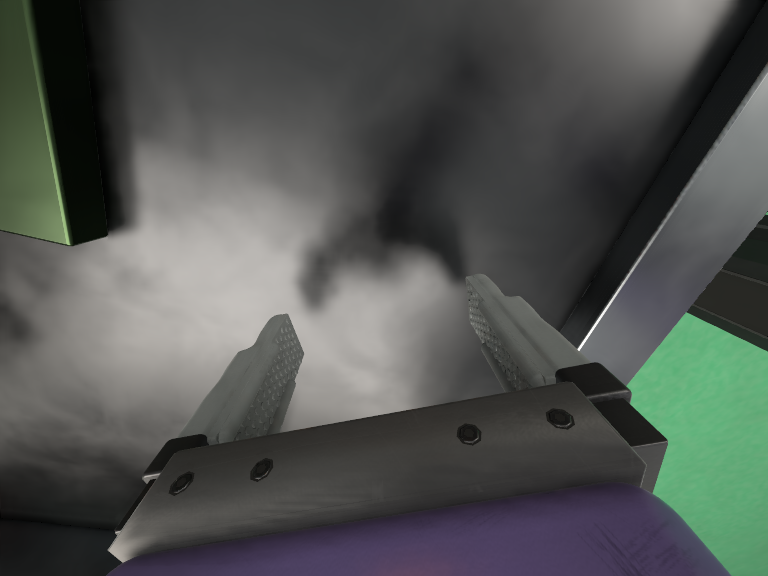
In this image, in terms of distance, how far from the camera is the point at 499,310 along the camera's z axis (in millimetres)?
110

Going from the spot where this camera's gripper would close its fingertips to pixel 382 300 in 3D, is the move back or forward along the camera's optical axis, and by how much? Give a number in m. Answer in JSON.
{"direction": "forward", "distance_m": 0.024}

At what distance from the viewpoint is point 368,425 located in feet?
0.204

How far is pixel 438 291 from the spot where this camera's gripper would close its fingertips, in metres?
0.045

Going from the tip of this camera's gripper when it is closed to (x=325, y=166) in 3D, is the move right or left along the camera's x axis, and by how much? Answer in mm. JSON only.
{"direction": "left", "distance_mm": 28}

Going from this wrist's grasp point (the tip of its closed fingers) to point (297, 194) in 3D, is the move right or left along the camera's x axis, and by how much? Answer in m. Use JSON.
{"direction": "left", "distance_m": 0.044}

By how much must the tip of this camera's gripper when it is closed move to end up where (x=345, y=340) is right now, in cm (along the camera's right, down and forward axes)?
(-2.4, 2.0, 3.6)

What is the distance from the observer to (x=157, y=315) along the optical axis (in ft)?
0.580

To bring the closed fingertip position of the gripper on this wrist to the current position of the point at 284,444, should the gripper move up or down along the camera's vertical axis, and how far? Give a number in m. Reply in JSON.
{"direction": "down", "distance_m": 0.019}

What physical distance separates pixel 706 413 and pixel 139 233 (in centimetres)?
227.0

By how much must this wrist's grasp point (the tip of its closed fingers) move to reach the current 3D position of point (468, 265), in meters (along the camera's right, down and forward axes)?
(0.053, -0.030, 0.017)

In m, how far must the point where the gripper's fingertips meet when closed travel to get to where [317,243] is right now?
0.056

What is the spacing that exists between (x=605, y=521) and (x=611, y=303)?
0.521 feet

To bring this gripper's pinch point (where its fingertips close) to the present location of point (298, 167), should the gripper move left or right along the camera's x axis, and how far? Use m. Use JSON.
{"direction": "left", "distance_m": 0.042}

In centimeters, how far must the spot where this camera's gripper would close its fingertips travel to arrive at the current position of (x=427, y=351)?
6.0

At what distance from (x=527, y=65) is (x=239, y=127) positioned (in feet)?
0.457

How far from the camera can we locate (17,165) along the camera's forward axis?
0.120 m

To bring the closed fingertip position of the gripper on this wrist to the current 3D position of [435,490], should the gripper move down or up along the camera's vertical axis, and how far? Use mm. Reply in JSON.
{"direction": "down", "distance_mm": 19}

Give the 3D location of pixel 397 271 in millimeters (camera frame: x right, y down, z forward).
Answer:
(8, -10, 169)

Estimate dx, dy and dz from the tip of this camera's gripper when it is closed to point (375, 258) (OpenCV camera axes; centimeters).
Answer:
(-0.3, -3.3, 1.3)
